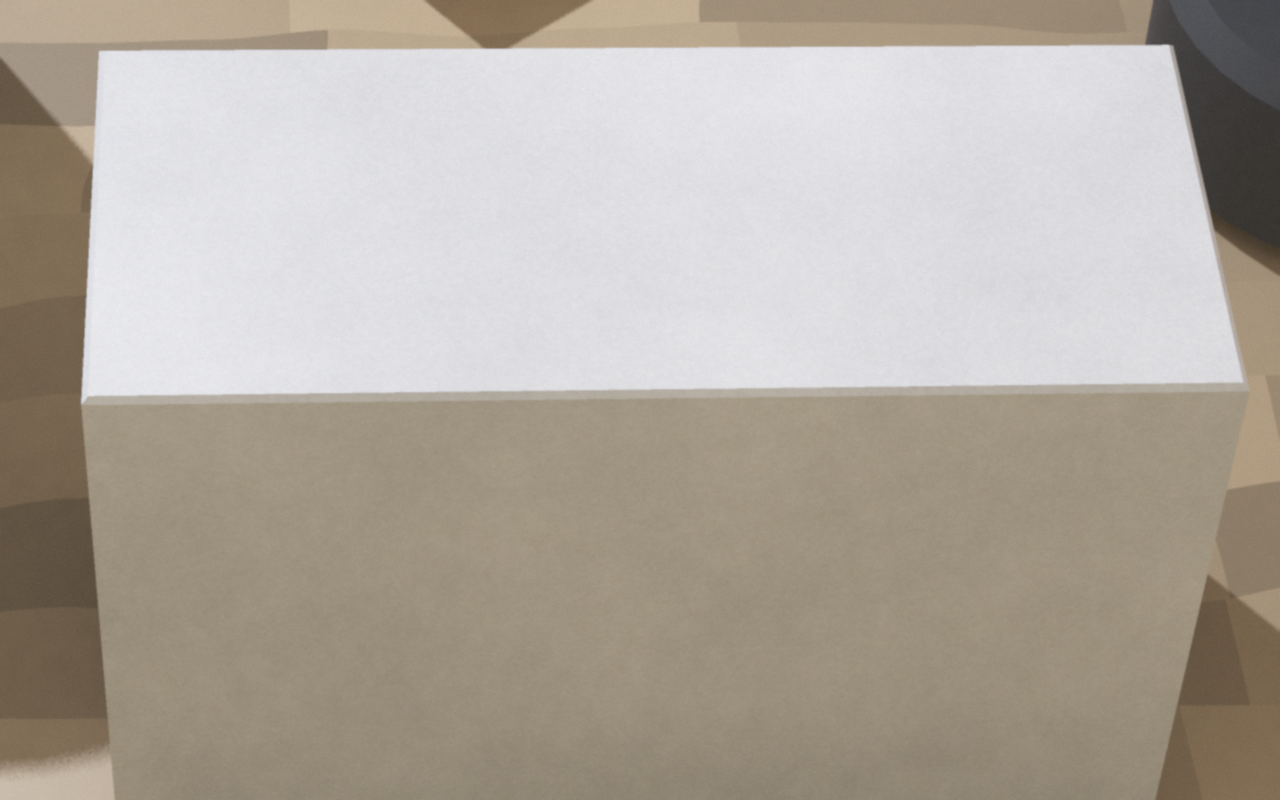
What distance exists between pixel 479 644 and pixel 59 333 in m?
0.121

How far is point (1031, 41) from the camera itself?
66.5 cm

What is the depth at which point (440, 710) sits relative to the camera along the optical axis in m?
0.528

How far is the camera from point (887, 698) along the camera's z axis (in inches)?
20.93

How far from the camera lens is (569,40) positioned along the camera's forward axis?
2.165 ft

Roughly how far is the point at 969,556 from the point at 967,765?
0.044m

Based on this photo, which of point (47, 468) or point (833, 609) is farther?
point (47, 468)

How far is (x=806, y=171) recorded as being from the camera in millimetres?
513

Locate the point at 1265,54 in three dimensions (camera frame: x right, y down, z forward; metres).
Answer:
(0.096, -0.053, 0.613)

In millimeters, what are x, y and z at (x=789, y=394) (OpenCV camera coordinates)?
(18, -1, 487)

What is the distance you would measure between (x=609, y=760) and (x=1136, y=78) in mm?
116

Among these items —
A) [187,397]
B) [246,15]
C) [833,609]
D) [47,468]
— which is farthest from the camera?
[246,15]

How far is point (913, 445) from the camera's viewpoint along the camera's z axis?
0.495 meters

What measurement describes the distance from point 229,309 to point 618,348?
0.048 m

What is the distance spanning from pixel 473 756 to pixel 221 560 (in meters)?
0.053

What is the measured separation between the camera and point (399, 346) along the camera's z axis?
48.9cm

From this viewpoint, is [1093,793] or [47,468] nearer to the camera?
[1093,793]

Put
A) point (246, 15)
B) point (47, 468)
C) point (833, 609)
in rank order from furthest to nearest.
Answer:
1. point (246, 15)
2. point (47, 468)
3. point (833, 609)

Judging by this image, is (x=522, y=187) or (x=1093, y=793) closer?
(x=522, y=187)

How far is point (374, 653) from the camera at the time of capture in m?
0.518

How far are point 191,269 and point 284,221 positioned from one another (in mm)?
14

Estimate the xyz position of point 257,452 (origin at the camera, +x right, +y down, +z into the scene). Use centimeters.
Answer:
(-4.7, 0.6, 48.9)

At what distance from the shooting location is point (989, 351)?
0.493m
